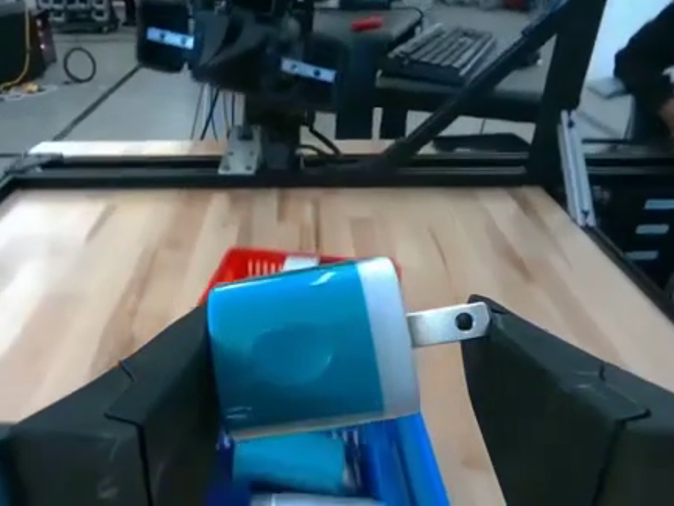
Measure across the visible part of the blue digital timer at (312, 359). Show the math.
Actual size ≈ 2.7 cm
Opposite edges: (300, 269), (322, 426)
Size in the image = √((322 − 300)² + (426 − 269)²) = 159 px
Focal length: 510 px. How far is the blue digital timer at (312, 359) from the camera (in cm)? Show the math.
Distance = focal length × actual size / size in the image = 510 × 2.7 / 159 = 8.7 cm
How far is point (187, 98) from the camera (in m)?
3.600
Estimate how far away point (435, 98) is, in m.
0.895
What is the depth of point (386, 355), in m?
0.084
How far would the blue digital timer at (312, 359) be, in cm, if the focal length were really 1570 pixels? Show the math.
Distance = focal length × actual size / size in the image = 1570 × 2.7 / 159 = 26.7 cm
